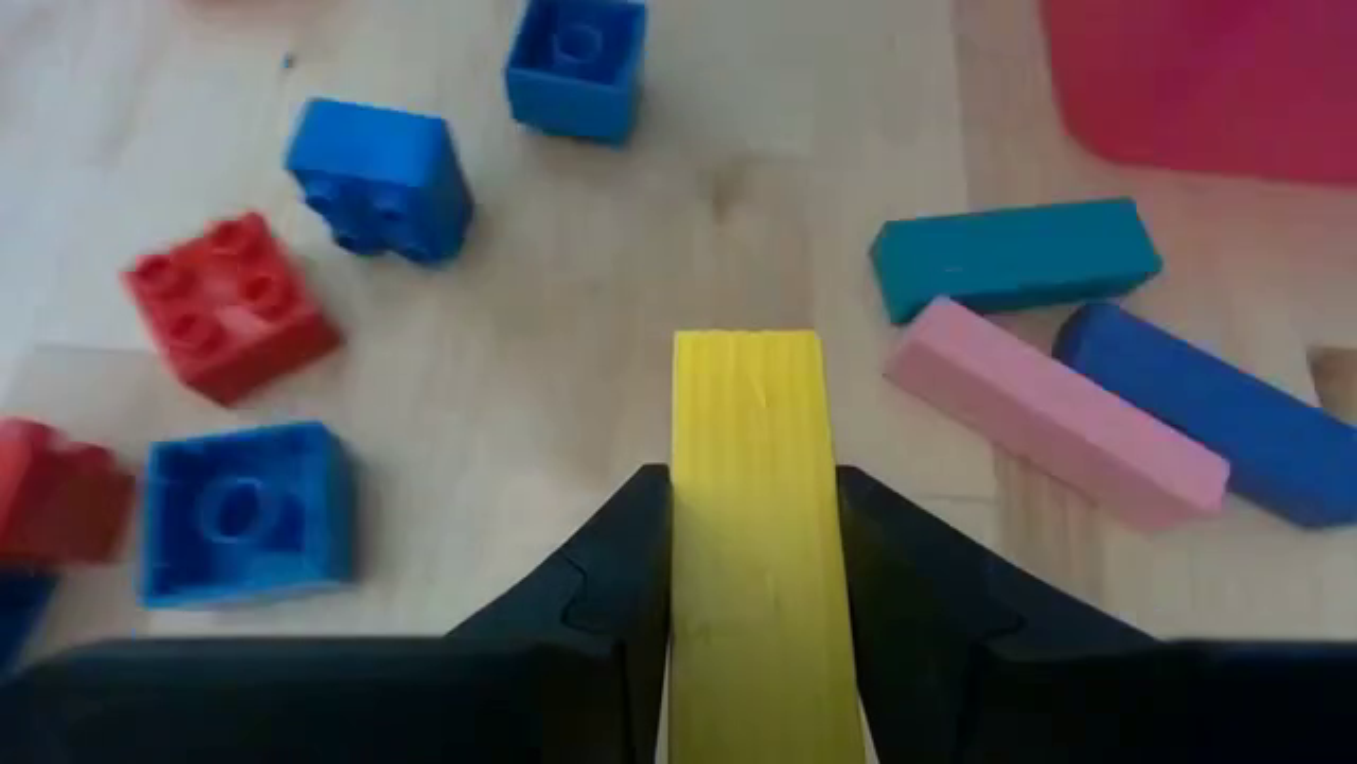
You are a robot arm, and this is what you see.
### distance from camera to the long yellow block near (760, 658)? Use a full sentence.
The camera is separated from the long yellow block near (760, 658) by 3 inches.

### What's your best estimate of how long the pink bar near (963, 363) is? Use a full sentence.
At its longest, the pink bar near (963, 363) measures roughly 3 inches.

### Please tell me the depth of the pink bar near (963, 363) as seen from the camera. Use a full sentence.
The range from the camera to the pink bar near (963, 363) is 6 inches.

